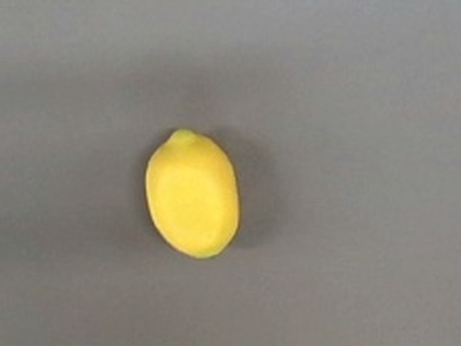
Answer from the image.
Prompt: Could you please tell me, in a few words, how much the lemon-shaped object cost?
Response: Sorry, the photo can't show that.

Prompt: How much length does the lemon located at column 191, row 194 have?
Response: 9.1 cm.

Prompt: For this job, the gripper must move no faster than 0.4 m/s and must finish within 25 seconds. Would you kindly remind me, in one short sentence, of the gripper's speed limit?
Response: The gripper's speed limit is 0.4 m/s.

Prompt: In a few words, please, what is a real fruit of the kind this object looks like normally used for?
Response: Flavouring food and drinks

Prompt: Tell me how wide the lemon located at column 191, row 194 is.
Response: 6.2 cm.

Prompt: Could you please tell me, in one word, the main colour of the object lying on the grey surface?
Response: Yellow

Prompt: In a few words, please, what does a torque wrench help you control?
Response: How tightly a bolt is fastened

